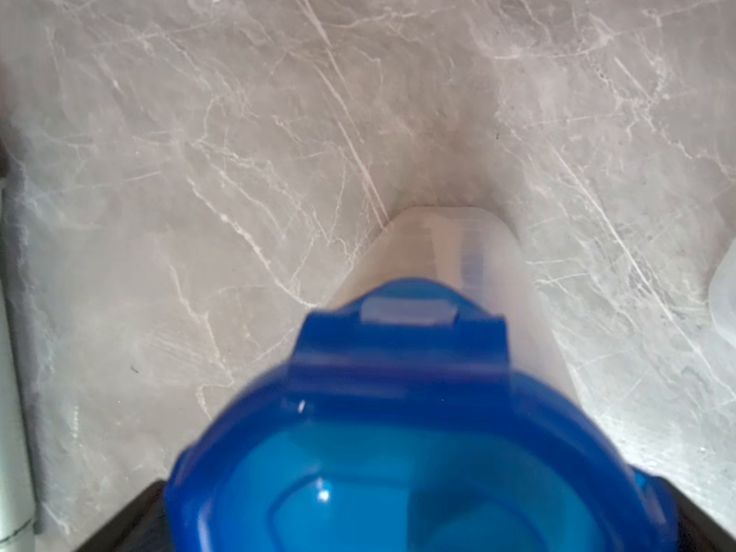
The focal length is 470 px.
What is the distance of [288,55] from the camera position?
0.21 metres

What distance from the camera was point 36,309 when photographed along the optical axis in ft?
0.89

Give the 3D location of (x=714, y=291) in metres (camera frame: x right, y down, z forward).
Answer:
(0.152, 0.006, 0.194)

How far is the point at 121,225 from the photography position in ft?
0.81

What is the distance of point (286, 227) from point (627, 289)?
0.16m

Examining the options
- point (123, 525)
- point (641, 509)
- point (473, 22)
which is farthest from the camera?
point (473, 22)

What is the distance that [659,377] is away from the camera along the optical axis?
208 millimetres

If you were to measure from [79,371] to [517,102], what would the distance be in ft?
0.85

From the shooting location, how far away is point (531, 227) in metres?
0.20

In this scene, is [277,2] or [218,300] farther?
[218,300]

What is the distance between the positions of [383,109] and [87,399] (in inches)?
8.57

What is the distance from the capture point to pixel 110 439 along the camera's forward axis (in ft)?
0.93

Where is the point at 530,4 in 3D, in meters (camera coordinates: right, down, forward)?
(0.067, -0.105, 0.181)

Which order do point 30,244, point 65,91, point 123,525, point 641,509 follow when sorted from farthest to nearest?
point 30,244 > point 65,91 > point 123,525 > point 641,509

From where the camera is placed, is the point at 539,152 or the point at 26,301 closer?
the point at 539,152

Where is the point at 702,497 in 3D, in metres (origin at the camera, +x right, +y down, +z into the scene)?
(0.160, 0.098, 0.218)

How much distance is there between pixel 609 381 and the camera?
0.21 m

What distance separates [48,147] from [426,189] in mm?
188

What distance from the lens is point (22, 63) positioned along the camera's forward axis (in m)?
0.24

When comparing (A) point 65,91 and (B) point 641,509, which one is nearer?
(B) point 641,509

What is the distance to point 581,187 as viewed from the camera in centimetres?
19.5

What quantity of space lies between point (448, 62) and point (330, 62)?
0.171 feet

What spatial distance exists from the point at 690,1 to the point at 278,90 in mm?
175
